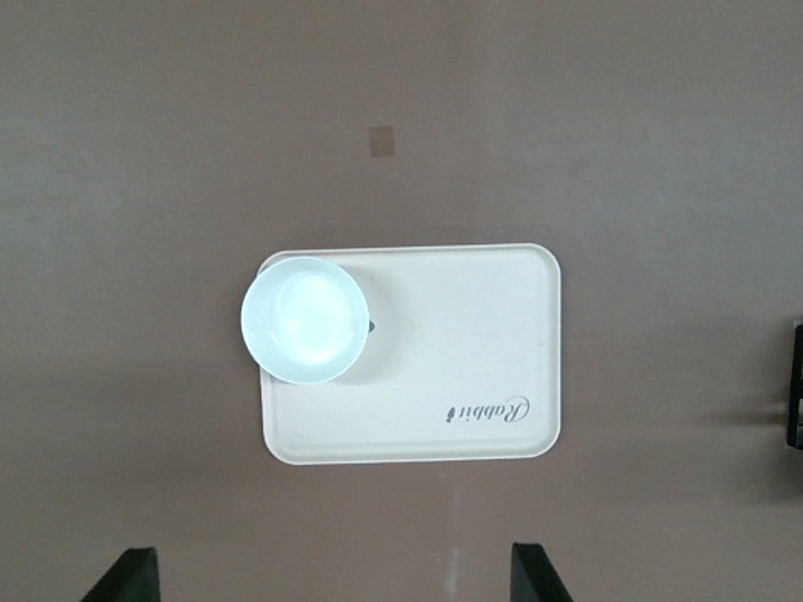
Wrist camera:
true width of the light blue cup at (x=303, y=310)	119 mm
